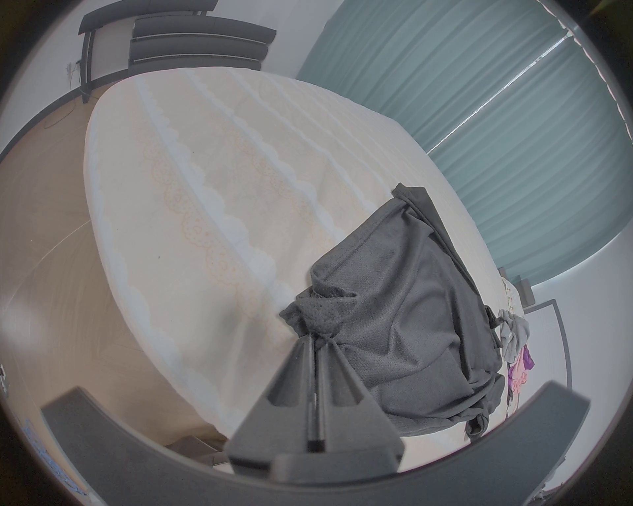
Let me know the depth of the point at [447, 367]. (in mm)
149 millimeters
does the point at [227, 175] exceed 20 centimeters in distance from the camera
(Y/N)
N
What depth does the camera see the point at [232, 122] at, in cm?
14 centimeters
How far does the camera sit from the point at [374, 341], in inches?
4 inches
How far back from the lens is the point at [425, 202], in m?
0.24 meters
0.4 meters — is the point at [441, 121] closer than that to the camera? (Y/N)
N
